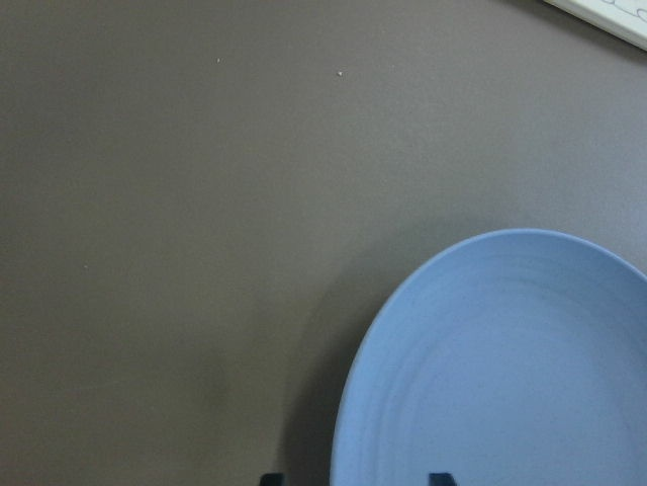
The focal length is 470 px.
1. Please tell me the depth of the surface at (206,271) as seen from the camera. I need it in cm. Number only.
20.8
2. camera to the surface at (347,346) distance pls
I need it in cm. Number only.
21.8
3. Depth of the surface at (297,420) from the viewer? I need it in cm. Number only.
20.2
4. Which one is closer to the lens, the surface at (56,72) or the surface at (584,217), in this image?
surface at (56,72)
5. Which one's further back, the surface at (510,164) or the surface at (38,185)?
surface at (510,164)
